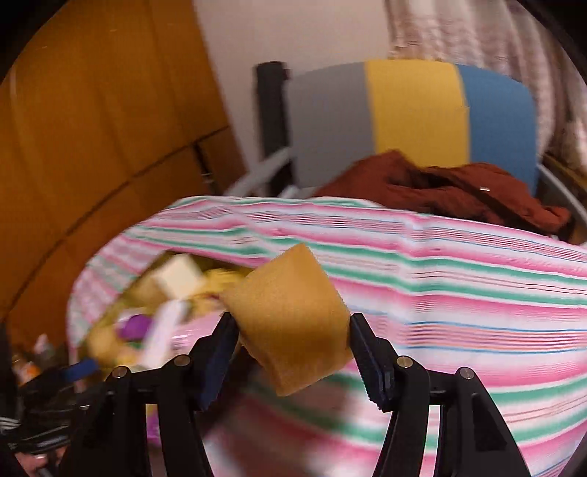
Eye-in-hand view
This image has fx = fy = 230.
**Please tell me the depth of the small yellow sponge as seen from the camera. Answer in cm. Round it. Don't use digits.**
ten centimetres

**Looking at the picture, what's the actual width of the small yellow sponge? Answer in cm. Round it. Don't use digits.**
five centimetres

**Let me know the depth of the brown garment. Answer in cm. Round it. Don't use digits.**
thirty-four centimetres

